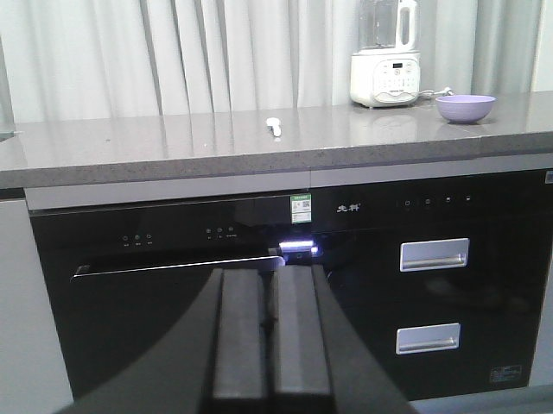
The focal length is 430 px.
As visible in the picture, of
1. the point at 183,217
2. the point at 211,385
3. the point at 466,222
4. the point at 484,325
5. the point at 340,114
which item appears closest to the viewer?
the point at 211,385

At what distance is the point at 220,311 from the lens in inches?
3.65

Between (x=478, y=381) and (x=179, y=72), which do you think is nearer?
(x=478, y=381)

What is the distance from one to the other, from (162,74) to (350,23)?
64.5 cm

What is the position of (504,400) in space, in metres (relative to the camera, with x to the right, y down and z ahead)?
(0.659, 0.581, 1.179)

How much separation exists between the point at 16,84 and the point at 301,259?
44.28 inches

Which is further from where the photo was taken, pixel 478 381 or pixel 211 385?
pixel 478 381

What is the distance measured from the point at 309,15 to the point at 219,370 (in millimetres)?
1463

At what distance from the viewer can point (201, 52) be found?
142.3 cm

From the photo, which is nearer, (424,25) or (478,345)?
(478,345)

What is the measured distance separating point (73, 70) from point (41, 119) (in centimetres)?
20.5

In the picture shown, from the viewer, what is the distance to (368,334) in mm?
1065

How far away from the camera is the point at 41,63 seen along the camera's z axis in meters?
1.415

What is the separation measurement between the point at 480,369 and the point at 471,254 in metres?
0.352

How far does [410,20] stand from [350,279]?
2.672ft

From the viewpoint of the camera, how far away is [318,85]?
1.483 m

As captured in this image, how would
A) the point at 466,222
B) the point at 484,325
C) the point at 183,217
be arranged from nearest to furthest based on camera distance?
1. the point at 183,217
2. the point at 466,222
3. the point at 484,325

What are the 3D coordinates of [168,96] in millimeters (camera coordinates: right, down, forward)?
(-325, -320, 1452)

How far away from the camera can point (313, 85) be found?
1478mm

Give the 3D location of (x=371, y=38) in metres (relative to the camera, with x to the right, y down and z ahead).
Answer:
(0.344, -0.488, 1.372)

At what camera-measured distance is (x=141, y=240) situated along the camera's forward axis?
36.21 inches

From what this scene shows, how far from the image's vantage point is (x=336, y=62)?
1460mm

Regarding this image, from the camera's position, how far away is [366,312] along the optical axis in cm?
104.5
